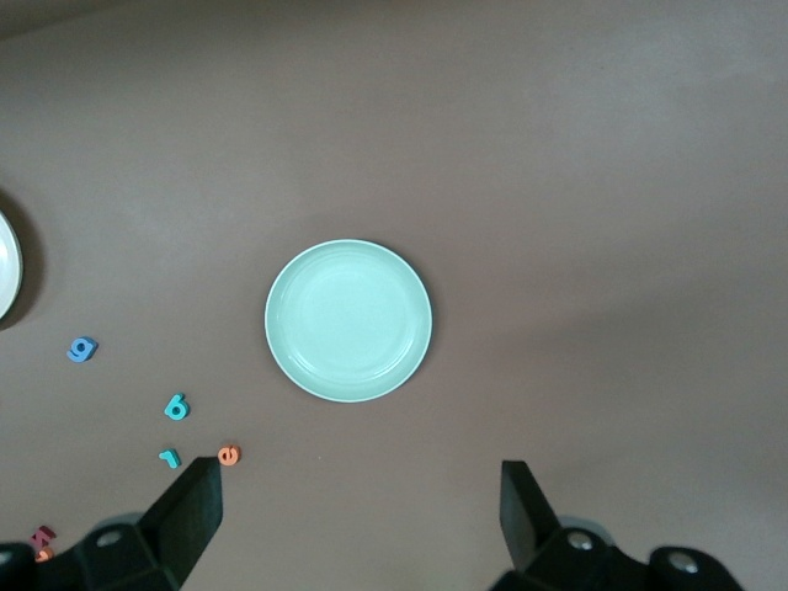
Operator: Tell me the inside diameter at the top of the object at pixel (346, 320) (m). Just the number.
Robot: 0.187
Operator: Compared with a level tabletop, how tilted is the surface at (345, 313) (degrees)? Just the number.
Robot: 1
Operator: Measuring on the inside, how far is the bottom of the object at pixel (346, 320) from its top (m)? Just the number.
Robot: 0.015
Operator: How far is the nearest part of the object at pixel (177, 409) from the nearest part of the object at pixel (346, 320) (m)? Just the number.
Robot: 0.137
